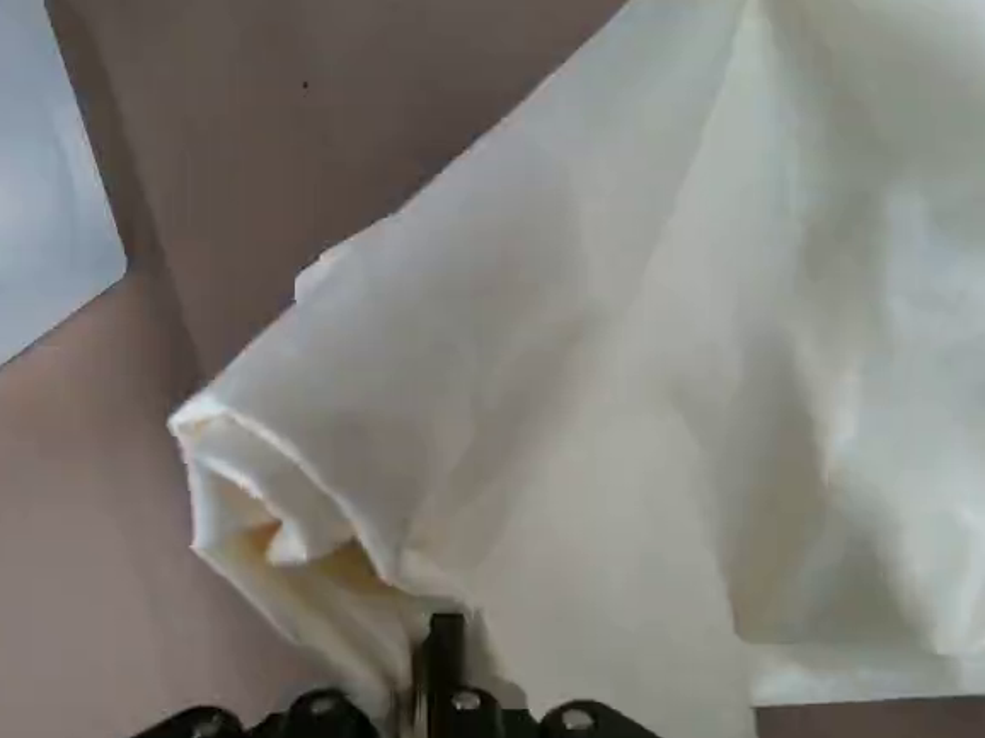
Q: whats the distance gripper tips -> the gathered fabric seen at [414, 493]
A: 1.8 inches
